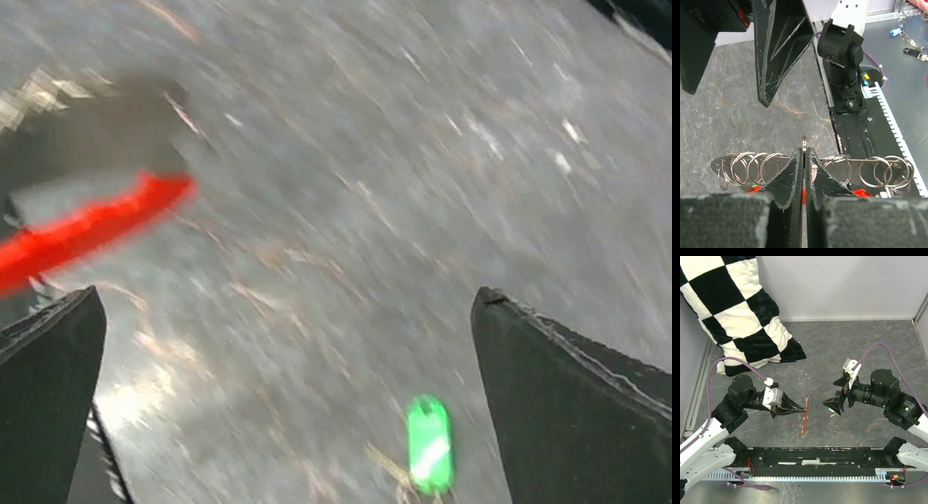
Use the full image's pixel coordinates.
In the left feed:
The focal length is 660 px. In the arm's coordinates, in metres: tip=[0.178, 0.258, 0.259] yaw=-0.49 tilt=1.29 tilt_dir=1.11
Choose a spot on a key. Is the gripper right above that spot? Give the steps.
Key: pixel (429, 444)
Going straight down, the gripper lands at: (334, 427)
Offset right in the image: about 0.053 m
Offset up in the image: about -0.010 m
Image right, in the arm's axes = (cos(yaw), sin(yaw)) = (cos(-0.49), sin(-0.49)) = (0.882, -0.471)
Image up, in the arm's axes = (-sin(yaw), cos(yaw)) = (0.471, 0.882)
Move = offset right * image right + offset up * image up = 0.053 * (0.882, -0.471) + (-0.010) * (0.471, 0.882) = (0.042, -0.034) m
New position = tip + move = (0.178, 0.258) + (0.042, -0.034) = (0.220, 0.224) m
Distance to move = sqrt(0.042^2 + (-0.034)^2) = 0.054 m
Lined up (within 0.02 m)? 0.054 >= 0.02, so no
